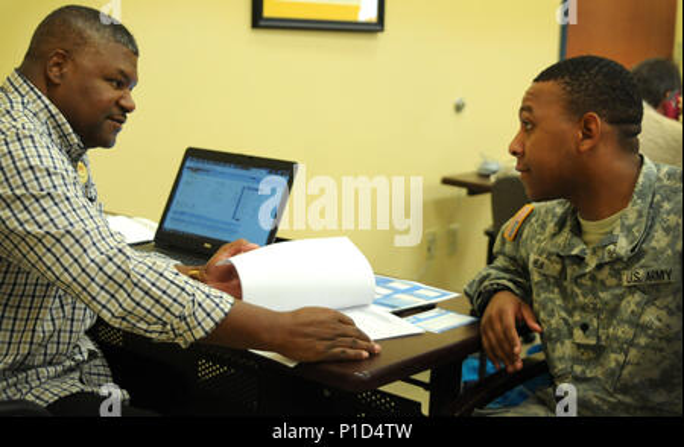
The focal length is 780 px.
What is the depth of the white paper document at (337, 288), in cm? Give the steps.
Endpoints: (238, 275), (421, 329)
True size ~ 34.4 cm
Size in pixels = sqrt((421 - 238)**2 + (329 - 275)**2) = 191 px
Depth = focal length * true size / size in pixels = 780 * 34.4 / 191 = 140.5 cm
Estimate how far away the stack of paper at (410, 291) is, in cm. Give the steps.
Endpoints: (374, 279), (458, 294)
True size ~ 17.8 cm
Size in pixels = sqrt((458 - 374)**2 + (294 - 279)**2) = 85 px
Depth = focal length * true size / size in pixels = 780 * 17.8 / 85 = 163.3 cm
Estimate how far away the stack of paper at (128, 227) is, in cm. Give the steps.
Endpoints: (106, 218), (156, 226)
True size ~ 14.0 cm
Size in pixels = sqrt((156 - 106)**2 + (226 - 218)**2) = 51 px
Depth = focal length * true size / size in pixels = 780 * 14.0 / 51 = 214.1 cm
